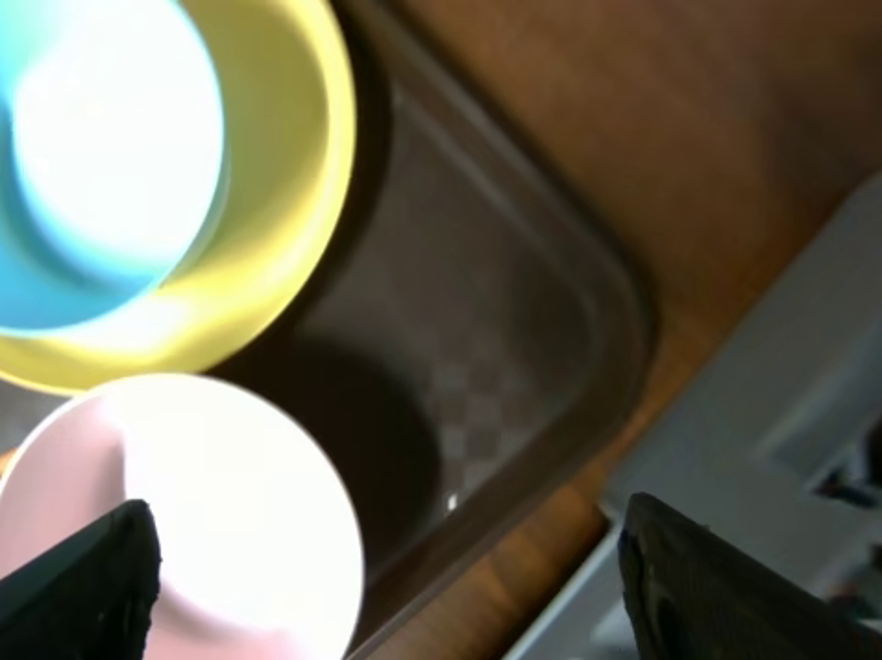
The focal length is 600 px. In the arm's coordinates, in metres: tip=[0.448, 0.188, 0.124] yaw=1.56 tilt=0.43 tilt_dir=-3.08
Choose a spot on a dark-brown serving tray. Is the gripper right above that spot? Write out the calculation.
Dark-brown serving tray: at (511, 352)
Where the gripper would land: (389, 424)
Gap right in the image ~ 0.045 m
Gap up in the image ~ 0.027 m
Image right, in the arm's axes = (cos(yaw), sin(yaw)) = (cos(1.56), sin(1.56)) = (0.011, 1.000)
Image up, in the arm's axes = (-sin(yaw), cos(yaw)) = (-1.000, 0.011)
Move = gap right * image right + gap up * image up = 0.045 * (0.011, 1.000) + 0.027 * (-1.000, 0.011) = (-0.027, 0.045) m
Target = tip + move = (0.448, 0.188) + (-0.027, 0.045) = (0.421, 0.233) m
Distance to move = sqrt((-0.027)**2 + 0.045**2) = 0.052 m
Lined up (within 0.02 m)? 0.052 >= 0.02, so no
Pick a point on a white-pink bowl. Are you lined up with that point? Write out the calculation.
White-pink bowl: at (217, 500)
Where the gripper would land: (389, 424)
Gap right in the image ~ -0.066 m
Gap up in the image ~ -0.030 m
Image right, in the arm's axes = (cos(yaw), sin(yaw)) = (cos(1.56), sin(1.56)) = (0.011, 1.000)
Image up, in the arm's axes = (-sin(yaw), cos(yaw)) = (-1.000, 0.011)
Move = gap right * image right + gap up * image up = -0.066 * (0.011, 1.000) + (-0.030) * (-1.000, 0.011) = (0.029, -0.066) m
Target = tip + move = (0.448, 0.188) + (0.029, -0.066) = (0.477, 0.122) m
Distance to move = sqrt(0.029**2 + (-0.066)**2) = 0.072 m
Lined up (within 0.02 m)? 0.072 >= 0.02, so no
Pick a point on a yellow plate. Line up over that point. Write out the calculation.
Yellow plate: at (291, 204)
Where the gripper would land: (389, 424)
Gap right in the image ~ -0.036 m
Gap up in the image ~ 0.081 m
Image right, in the arm's axes = (cos(yaw), sin(yaw)) = (cos(1.56), sin(1.56)) = (0.011, 1.000)
Image up, in the arm's axes = (-sin(yaw), cos(yaw)) = (-1.000, 0.011)
Move = gap right * image right + gap up * image up = -0.036 * (0.011, 1.000) + 0.081 * (-1.000, 0.011) = (-0.081, -0.035) m
Target = tip + move = (0.448, 0.188) + (-0.081, -0.035) = (0.367, 0.153) m
Distance to move = sqrt((-0.081)**2 + (-0.035)**2) = 0.088 m
Lined up already (within 0.02 m)? 0.088 >= 0.02, so no
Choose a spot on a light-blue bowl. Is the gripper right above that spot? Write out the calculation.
Light-blue bowl: at (34, 167)
Where the gripper would land: (389, 424)
Gap right in the image ~ -0.135 m
Gap up in the image ~ 0.097 m
Image right, in the arm's axes = (cos(yaw), sin(yaw)) = (cos(1.56), sin(1.56)) = (0.011, 1.000)
Image up, in the arm's axes = (-sin(yaw), cos(yaw)) = (-1.000, 0.011)
Move = gap right * image right + gap up * image up = -0.135 * (0.011, 1.000) + 0.097 * (-1.000, 0.011) = (-0.098, -0.134) m
Target = tip + move = (0.448, 0.188) + (-0.098, -0.134) = (0.350, 0.054) m
Distance to move = sqrt((-0.098)**2 + (-0.134)**2) = 0.166 m
Lined up (within 0.02 m)? 0.166 >= 0.02, so no
